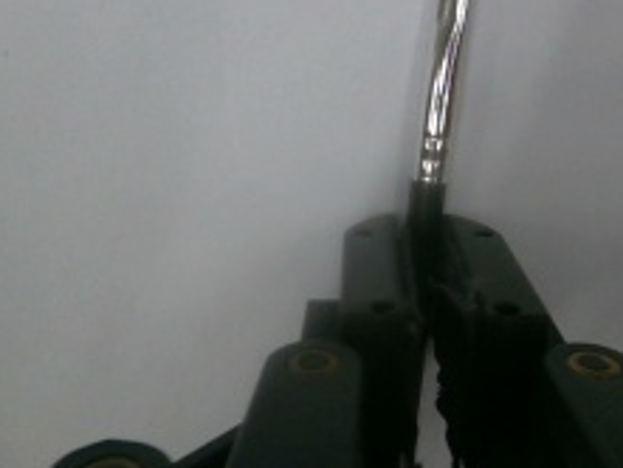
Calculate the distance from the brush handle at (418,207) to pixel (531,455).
~0.05 meters
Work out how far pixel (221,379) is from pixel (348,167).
About 0.05 meters apart.
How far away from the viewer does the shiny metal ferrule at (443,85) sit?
It's about 0.10 meters away.
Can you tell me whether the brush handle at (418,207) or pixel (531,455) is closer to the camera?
The closer one is pixel (531,455).
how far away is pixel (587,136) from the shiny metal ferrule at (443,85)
Around 0.03 meters, point to point.
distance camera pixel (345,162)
That's 0.10 meters.
